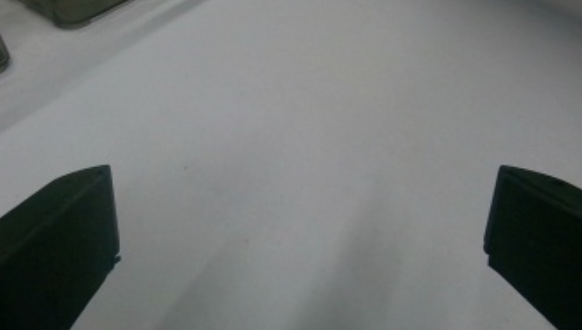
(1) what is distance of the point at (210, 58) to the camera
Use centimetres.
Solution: 20 cm
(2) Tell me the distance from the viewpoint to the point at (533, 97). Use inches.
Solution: 9 in
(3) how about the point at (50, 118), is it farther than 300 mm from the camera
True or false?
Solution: False
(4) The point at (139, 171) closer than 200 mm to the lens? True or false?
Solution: True
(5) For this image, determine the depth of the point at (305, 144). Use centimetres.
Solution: 17 cm
